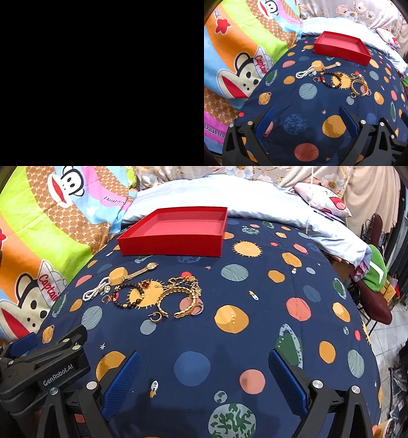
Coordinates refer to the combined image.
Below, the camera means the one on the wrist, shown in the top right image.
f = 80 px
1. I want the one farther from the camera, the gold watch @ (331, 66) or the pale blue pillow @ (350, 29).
pale blue pillow
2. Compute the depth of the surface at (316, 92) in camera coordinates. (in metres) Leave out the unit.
0.202
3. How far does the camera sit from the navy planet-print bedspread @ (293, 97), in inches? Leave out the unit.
7.8
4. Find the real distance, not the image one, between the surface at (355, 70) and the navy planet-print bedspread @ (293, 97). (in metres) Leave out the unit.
0.232
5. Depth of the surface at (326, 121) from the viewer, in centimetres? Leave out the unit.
15.3
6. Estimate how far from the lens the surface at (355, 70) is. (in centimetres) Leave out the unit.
24.4
